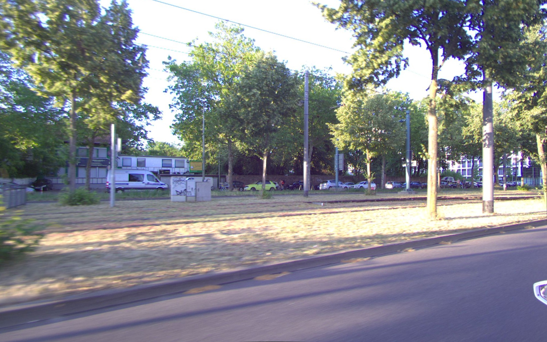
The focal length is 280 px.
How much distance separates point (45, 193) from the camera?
66.0 ft

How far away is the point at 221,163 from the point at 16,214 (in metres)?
40.0

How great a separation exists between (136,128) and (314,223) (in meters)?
23.9

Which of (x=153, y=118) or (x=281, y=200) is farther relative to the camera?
(x=153, y=118)

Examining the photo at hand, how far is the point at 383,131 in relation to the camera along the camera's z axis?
25606 mm

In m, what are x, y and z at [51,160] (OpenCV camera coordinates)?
(-28.78, -1.50, 36.09)

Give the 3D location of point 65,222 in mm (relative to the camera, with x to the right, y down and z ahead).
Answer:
(-5843, 1316, 7801)

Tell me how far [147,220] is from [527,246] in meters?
9.41

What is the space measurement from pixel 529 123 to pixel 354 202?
9280 millimetres

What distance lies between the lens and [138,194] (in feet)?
71.0

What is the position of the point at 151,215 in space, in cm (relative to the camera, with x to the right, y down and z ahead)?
(-411, 135, 933)

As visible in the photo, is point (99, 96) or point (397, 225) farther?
point (99, 96)

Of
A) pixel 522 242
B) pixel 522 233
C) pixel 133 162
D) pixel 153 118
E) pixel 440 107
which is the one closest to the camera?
pixel 522 242

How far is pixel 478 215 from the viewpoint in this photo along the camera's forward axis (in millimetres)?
9360

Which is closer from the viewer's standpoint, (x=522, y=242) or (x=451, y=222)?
(x=522, y=242)

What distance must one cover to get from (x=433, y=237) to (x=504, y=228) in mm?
3592

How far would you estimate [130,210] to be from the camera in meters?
10.5

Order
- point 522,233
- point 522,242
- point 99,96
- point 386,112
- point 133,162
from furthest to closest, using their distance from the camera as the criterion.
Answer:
point 133,162 > point 386,112 > point 99,96 > point 522,233 > point 522,242

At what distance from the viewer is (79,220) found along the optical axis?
26.9 feet

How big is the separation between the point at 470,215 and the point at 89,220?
12.0m

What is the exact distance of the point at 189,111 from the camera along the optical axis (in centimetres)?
2825

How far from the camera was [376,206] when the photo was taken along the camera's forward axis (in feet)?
40.9

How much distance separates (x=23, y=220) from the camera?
4.03m
